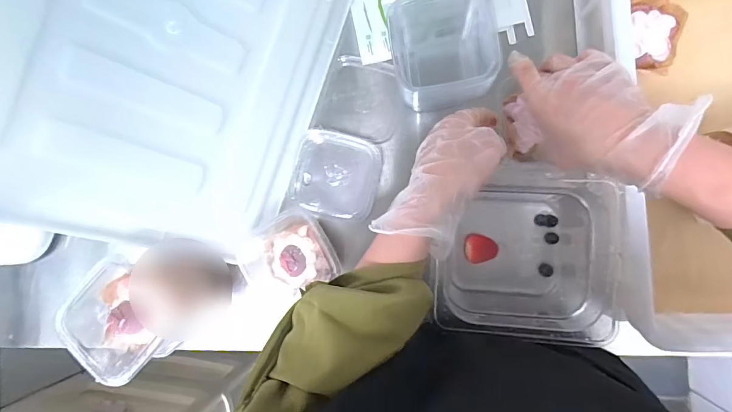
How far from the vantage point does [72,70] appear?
0.354m

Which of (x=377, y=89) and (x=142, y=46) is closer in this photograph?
(x=142, y=46)

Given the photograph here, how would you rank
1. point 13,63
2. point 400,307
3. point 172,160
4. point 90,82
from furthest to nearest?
point 172,160 > point 90,82 > point 13,63 > point 400,307

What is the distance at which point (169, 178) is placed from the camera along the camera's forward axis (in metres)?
0.426

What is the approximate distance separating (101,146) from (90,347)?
19.1 cm

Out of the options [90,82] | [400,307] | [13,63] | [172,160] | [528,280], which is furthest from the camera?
[528,280]

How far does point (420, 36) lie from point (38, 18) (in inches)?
14.71

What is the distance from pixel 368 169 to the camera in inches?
19.16

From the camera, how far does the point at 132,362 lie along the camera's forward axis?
365mm

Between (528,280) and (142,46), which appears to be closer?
(142,46)

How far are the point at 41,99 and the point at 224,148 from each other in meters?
0.158

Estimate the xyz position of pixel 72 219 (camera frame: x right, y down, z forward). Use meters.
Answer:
(-0.291, 0.013, 0.394)

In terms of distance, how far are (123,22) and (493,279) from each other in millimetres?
466

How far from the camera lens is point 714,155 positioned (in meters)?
0.270

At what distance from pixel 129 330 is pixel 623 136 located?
1.510 ft

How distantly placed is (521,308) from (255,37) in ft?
1.344

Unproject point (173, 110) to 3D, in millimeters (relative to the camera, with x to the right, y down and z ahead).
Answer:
(-196, -98, 406)

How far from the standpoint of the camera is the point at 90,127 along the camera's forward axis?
372 millimetres

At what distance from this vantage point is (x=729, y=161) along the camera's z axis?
0.869 feet

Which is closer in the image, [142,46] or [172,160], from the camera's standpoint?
[142,46]

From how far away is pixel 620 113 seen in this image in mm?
308

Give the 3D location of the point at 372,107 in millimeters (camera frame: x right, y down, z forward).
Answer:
(8, -124, 502)

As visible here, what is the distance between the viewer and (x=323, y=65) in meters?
0.485
